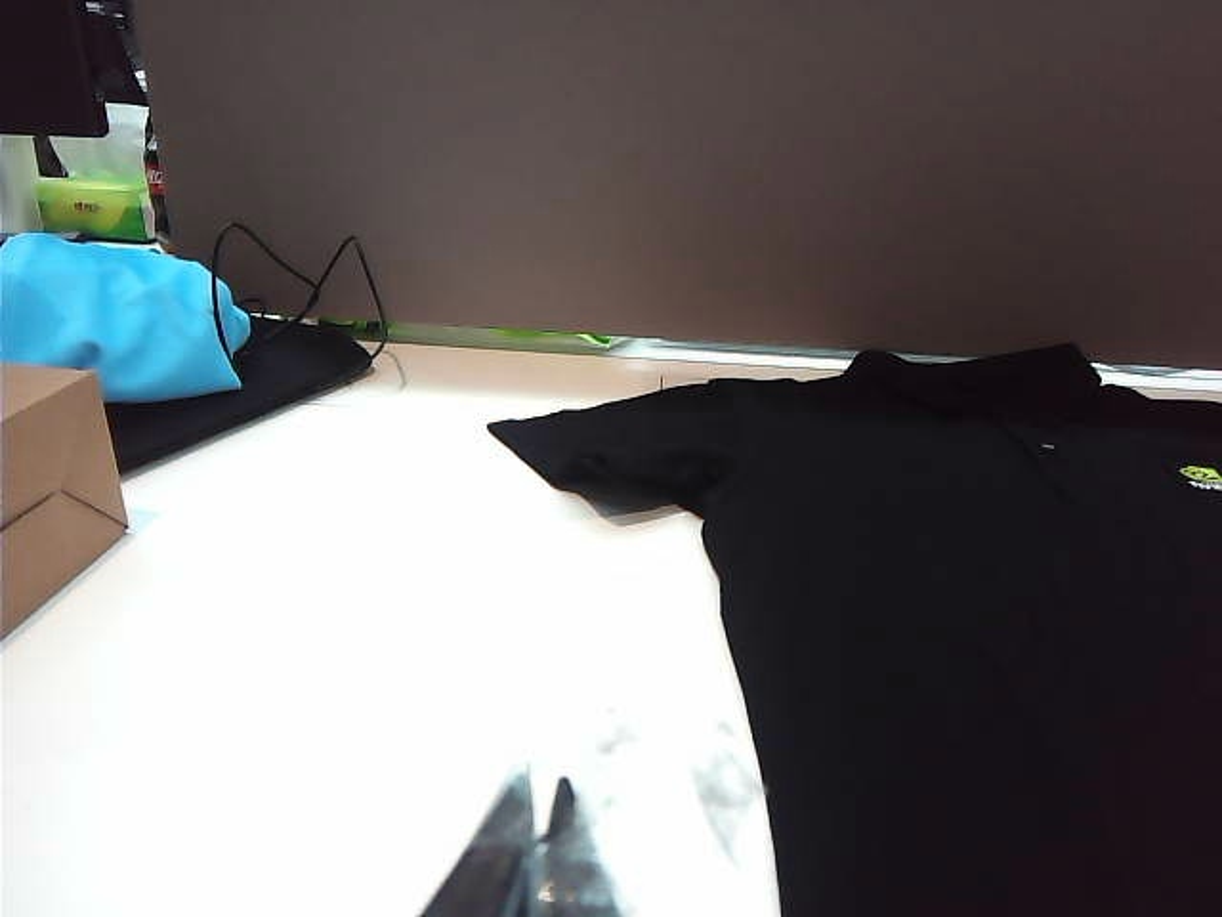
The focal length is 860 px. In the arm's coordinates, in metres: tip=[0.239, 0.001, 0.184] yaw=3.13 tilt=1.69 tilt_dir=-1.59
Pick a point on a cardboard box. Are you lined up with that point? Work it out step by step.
Cardboard box: pixel (52, 486)
Where the gripper would land if lowered straight down: below the image
Offset right in the image ≈ -0.251 m
Offset up in the image ≈ 0.290 m
Image right, in the arm's axes = (cos(yaw), sin(yaw)) = (cos(3.13), sin(3.13)) = (-1.000, 0.012)
Image up, in the arm's axes = (-sin(yaw), cos(yaw)) = (-0.012, -1.000)
Move = offset right × image right + offset up × image up = -0.251 × (-1.000, 0.012) + 0.290 × (-0.012, -1.000) = (0.248, -0.293) m
Goal = tip + move = (0.239, 0.001) + (0.248, -0.293) = (0.487, -0.292) m
Length of the move = √(0.248² + (-0.293)²) = 0.384 m
Lined up (within 0.02 m)? 0.384 ≥ 0.02, so no
